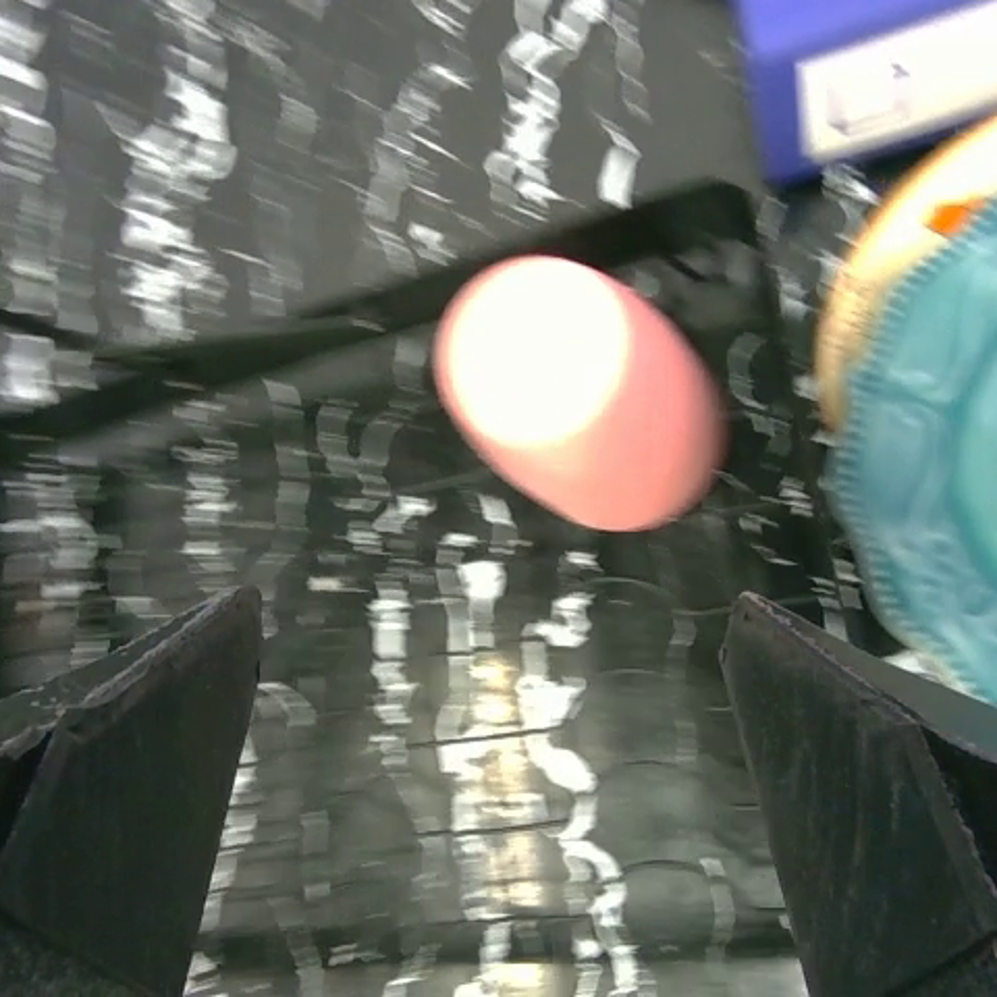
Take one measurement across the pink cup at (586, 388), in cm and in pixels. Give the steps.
Physical span ~ 6.1 cm
Opposite edges: (501, 473), (660, 315)
Span in the image = sqrt((660 - 501)**2 + (473 - 315)**2) = 224 px
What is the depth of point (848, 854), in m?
0.10
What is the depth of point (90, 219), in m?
0.47
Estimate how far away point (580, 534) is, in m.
0.34
